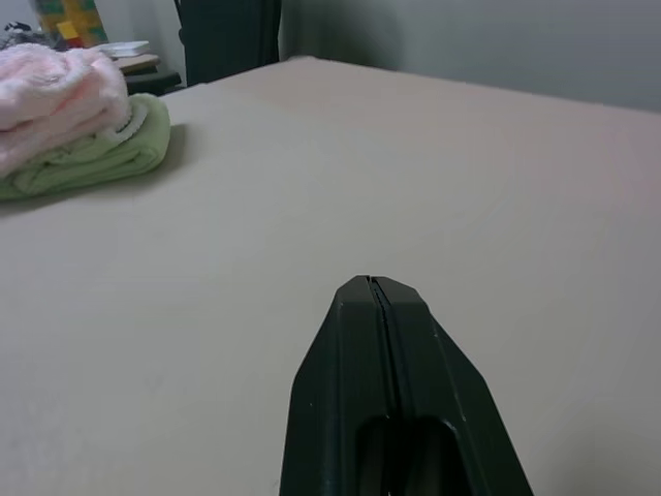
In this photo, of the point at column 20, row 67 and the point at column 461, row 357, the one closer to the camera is the point at column 461, row 357.
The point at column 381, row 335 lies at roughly 7 cm from the camera.
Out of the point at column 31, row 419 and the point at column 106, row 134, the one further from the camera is the point at column 106, row 134.
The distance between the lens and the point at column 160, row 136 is 41 cm.
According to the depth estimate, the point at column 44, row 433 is 17 cm from the camera.
